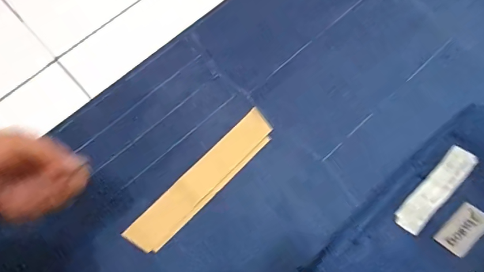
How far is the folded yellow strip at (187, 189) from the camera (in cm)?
58.2
